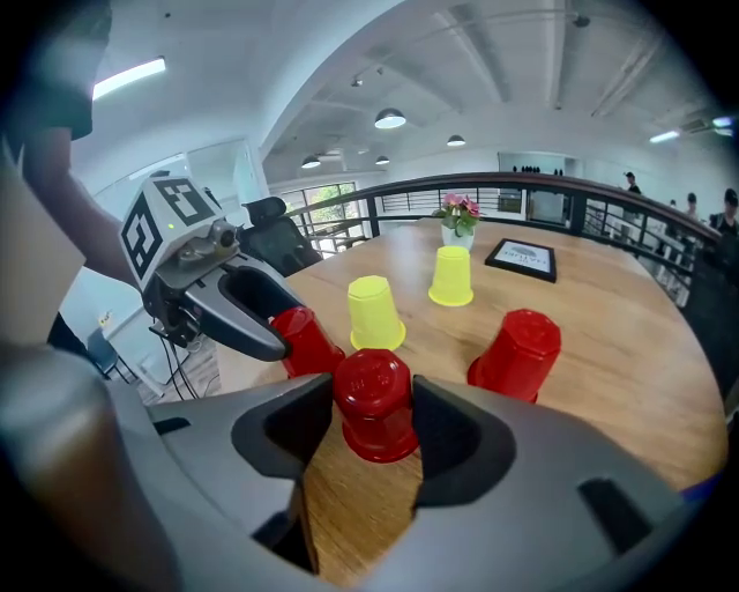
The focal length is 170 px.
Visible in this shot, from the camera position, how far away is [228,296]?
12.4 centimetres

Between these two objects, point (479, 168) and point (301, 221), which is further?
point (479, 168)

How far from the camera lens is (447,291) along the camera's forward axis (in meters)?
0.255

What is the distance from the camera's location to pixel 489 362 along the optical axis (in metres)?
0.127

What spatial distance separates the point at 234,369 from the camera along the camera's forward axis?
207mm

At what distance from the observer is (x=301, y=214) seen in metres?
2.098

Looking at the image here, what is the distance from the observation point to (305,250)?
121.4cm

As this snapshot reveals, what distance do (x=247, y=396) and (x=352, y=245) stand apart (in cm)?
132.1

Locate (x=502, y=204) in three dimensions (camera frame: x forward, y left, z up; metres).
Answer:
(4.025, -3.733, 2.539)

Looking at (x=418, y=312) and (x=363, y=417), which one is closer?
(x=363, y=417)

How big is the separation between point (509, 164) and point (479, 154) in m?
0.938

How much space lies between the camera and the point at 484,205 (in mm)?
4479

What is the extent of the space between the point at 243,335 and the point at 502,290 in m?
0.359

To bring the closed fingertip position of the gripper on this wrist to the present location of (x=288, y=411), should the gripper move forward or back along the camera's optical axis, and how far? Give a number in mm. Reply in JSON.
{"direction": "back", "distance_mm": 47}

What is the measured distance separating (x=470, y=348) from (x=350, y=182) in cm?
659.8

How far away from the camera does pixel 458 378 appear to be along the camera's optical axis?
0.157 metres

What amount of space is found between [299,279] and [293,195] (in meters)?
5.646

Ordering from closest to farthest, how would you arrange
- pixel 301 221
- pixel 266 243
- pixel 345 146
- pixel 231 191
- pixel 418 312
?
pixel 418 312 → pixel 266 243 → pixel 301 221 → pixel 231 191 → pixel 345 146

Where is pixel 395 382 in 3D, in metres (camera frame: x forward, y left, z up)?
(0.090, -0.013, -0.050)

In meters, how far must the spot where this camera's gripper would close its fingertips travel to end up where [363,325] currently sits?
0.092

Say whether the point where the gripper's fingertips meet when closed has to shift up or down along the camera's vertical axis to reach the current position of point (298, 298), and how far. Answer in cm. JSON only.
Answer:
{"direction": "up", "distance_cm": 4.6}

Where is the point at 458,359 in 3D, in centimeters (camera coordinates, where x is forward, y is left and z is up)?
(17.8, -9.7, -7.5)

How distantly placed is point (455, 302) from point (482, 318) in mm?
47

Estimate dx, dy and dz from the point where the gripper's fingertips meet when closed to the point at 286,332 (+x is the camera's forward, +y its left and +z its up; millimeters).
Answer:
(35, 68, 18)

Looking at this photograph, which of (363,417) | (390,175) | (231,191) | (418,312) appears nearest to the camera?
(363,417)

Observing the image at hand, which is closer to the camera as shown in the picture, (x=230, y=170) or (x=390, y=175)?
(x=230, y=170)

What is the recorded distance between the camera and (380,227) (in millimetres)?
1380
